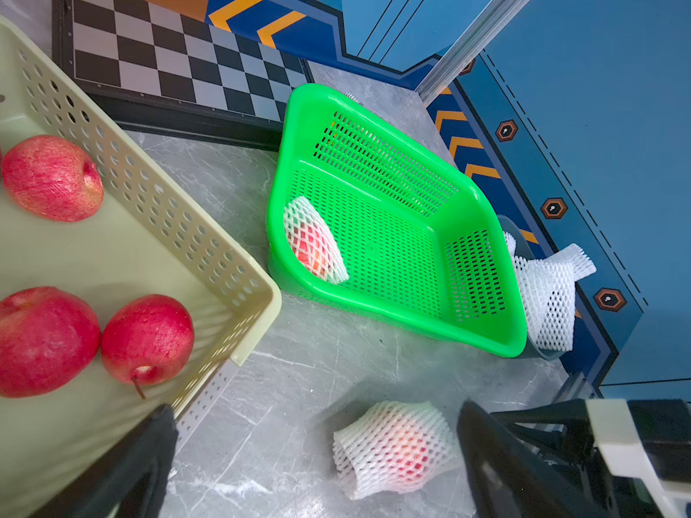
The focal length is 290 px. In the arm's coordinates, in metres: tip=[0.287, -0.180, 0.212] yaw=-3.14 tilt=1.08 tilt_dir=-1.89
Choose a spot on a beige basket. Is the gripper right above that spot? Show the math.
Beige basket: pixel (1, 452)
Going straight down, the gripper lands at: (199, 426)
Gap right in the picture ≈ -0.118 m
Gap up in the picture ≈ -0.015 m
Picture right, in the arm's axes = (cos(yaw), sin(yaw)) = (cos(-3.14), sin(-3.14)) = (-1.000, -0.002)
Picture up, in the arm's axes = (-sin(yaw), cos(yaw)) = (0.002, -1.000)
Move = gap right × picture right + gap up × picture up = -0.118 × (-1.000, -0.002) + (-0.015) × (0.002, -1.000) = (0.118, 0.015) m
Target = tip + move = (0.287, -0.180) + (0.118, 0.015) = (0.405, -0.165) m
Length of the move = √(0.118² + 0.015²) = 0.119 m
Lined up (within 0.02 m)? 0.119 ≥ 0.02, so no
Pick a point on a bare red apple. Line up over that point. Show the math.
Bare red apple: pixel (53, 184)
Going straight down, the gripper lands at: (199, 426)
Gap right in the picture ≈ -0.141 m
Gap up in the picture ≈ 0.142 m
Picture right, in the arm's axes = (cos(yaw), sin(yaw)) = (cos(-3.14), sin(-3.14)) = (-1.000, -0.002)
Picture up, in the arm's axes = (-sin(yaw), cos(yaw)) = (0.002, -1.000)
Move = gap right × picture right + gap up × picture up = -0.141 × (-1.000, -0.002) + 0.142 × (0.002, -1.000) = (0.141, -0.142) m
Target = tip + move = (0.287, -0.180) + (0.141, -0.142) = (0.428, -0.322) m
Length of the move = √(0.141² + (-0.142)²) = 0.200 m
Already lined up (within 0.02 m)? 0.200 ≥ 0.02, so no
